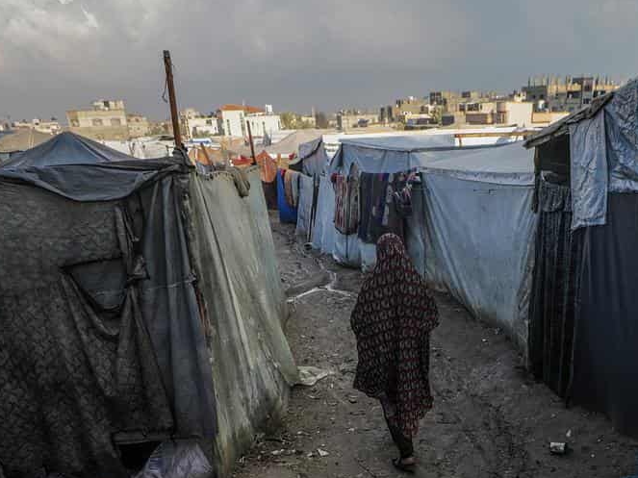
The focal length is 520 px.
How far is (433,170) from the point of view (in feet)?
28.7

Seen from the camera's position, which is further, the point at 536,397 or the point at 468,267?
the point at 468,267

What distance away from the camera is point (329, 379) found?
601 centimetres

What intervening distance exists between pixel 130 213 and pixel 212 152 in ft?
82.8

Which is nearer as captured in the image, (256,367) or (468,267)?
(256,367)

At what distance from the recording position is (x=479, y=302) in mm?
7281

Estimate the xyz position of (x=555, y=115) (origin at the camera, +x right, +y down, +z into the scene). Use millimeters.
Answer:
(18749, -9857, 39416)

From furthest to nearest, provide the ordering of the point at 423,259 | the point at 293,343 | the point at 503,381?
the point at 423,259, the point at 293,343, the point at 503,381

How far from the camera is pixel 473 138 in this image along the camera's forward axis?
18.4 m

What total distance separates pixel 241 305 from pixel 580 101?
4672 cm

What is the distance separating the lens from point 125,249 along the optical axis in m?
3.84

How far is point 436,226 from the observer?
8.75 meters

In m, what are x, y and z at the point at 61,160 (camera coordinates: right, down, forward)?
(-3.92, -1.20, 9.57)

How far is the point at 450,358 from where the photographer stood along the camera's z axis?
6334mm

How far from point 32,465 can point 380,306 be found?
2583mm

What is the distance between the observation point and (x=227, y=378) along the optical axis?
420 cm

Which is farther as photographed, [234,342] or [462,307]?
[462,307]

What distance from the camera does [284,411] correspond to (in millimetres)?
5135

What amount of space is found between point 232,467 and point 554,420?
9.10ft

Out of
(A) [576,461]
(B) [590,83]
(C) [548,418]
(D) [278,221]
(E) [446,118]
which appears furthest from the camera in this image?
(B) [590,83]

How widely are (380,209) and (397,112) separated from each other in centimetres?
5149

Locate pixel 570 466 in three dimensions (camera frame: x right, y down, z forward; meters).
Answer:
(1.94, 1.78, 3.66)

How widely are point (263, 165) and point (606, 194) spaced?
19.2m
